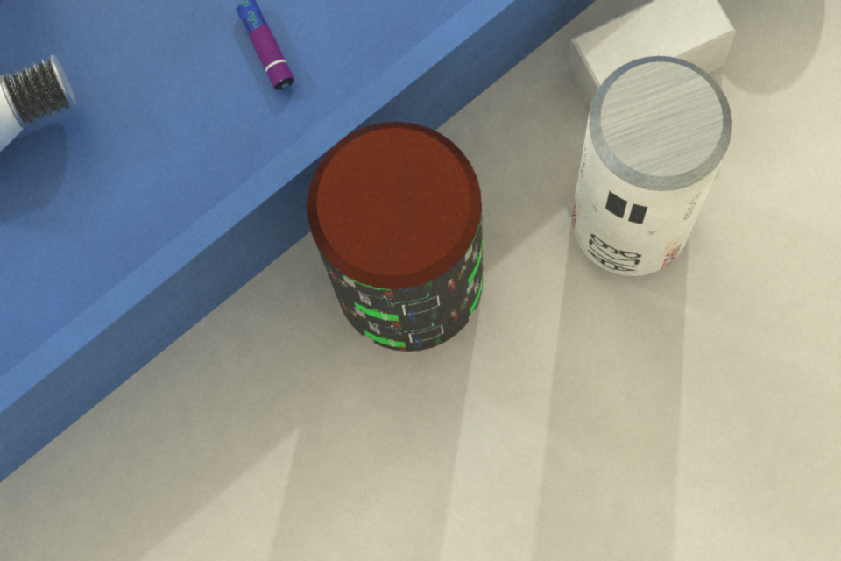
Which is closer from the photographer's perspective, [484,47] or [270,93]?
[484,47]

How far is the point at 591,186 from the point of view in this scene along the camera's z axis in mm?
619

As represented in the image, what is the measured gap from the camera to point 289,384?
2.292 ft

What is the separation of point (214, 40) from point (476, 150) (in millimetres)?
134

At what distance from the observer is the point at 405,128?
597mm

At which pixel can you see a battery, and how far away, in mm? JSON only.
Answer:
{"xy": [265, 45], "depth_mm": 725}

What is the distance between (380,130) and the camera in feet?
1.959

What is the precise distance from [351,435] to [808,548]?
0.663 ft

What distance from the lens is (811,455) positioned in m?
0.681

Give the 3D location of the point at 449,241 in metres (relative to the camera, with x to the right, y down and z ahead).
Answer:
(0.011, -0.015, 0.585)

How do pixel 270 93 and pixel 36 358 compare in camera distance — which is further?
pixel 270 93

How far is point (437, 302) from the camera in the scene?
2.042 ft

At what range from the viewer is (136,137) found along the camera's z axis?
72.8 centimetres

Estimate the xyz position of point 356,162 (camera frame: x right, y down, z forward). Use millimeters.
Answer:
(-24, -45, 594)

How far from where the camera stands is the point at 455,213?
1.928 ft

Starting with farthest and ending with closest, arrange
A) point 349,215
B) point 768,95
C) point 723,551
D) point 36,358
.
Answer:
point 768,95 > point 723,551 > point 36,358 > point 349,215

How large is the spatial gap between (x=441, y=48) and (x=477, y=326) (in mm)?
127

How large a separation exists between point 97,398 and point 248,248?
0.318ft

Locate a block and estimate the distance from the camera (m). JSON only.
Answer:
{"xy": [648, 36], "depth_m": 0.687}
